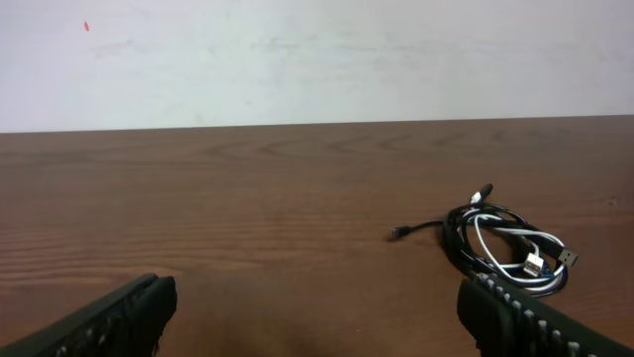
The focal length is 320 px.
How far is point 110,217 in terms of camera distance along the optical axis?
14.34 inches

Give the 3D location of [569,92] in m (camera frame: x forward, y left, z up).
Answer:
(0.708, -0.554, 0.192)

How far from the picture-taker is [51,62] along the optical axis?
0.492 meters

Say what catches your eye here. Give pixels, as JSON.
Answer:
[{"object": "cables", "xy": [505, 247]}]

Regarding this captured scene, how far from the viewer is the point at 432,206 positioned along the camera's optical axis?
415mm

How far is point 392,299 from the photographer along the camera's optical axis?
0.952 feet

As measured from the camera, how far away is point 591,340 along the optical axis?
0.198 feet

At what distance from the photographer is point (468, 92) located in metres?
0.657

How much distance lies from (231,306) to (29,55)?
514mm

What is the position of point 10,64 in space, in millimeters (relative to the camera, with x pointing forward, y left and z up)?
(485, 470, 173)

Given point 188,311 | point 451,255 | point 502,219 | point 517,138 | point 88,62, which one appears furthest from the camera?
point 517,138

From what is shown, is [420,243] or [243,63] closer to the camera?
[420,243]

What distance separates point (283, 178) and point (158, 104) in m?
0.279

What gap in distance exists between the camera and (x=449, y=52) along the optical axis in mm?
606

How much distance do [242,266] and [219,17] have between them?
39.9cm

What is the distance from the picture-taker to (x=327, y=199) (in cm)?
41.5

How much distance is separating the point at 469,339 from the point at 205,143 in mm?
456

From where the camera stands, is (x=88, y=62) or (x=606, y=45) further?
(x=606, y=45)
